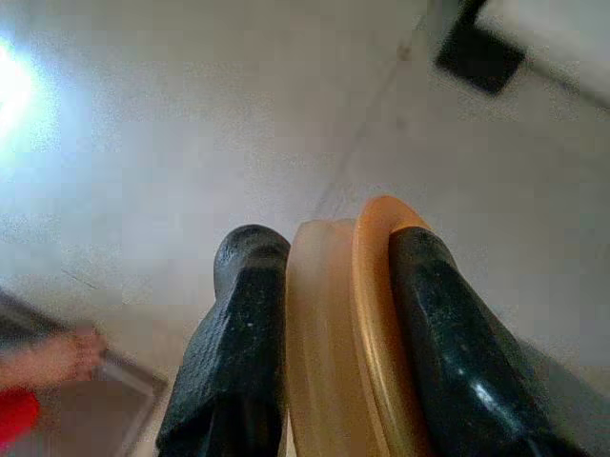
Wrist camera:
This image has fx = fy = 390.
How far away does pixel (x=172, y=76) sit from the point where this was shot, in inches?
25 inches, roughly.
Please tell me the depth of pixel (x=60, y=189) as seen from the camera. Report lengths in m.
Depth: 0.67 metres.
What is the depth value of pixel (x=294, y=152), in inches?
That's 25 inches.
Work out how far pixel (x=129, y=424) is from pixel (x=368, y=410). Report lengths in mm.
About 768 millimetres, straight-line.
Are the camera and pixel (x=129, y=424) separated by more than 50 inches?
No.
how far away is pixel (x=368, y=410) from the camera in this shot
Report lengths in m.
0.06 metres or so.
